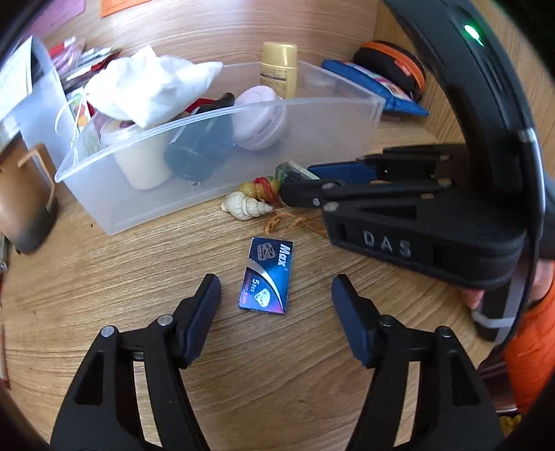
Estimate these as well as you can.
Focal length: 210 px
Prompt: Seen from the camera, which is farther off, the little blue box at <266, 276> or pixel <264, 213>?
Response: pixel <264, 213>

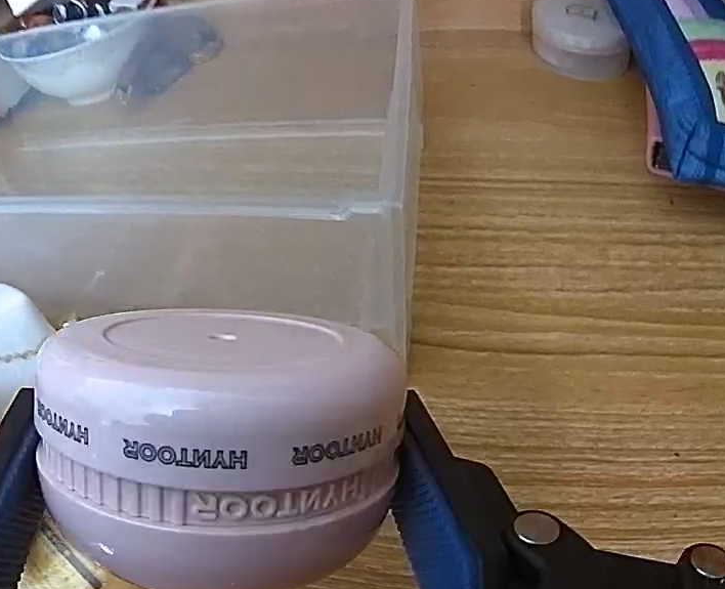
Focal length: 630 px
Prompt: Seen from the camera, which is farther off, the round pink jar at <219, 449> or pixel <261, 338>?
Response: pixel <261, 338>

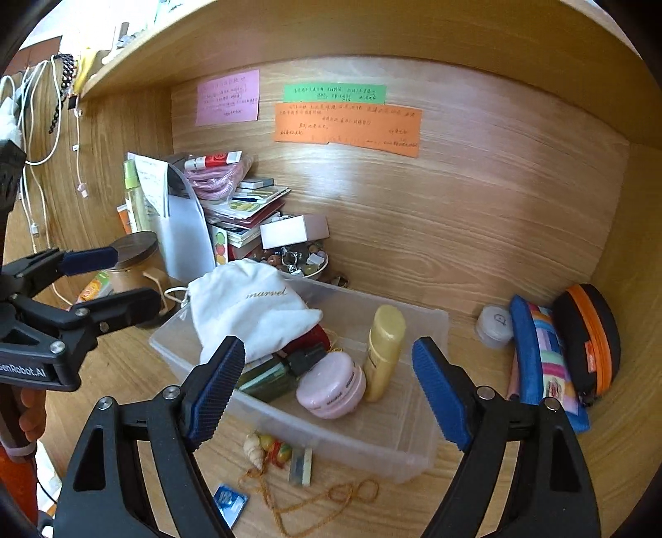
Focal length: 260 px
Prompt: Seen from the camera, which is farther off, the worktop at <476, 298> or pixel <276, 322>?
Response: worktop at <476, 298>

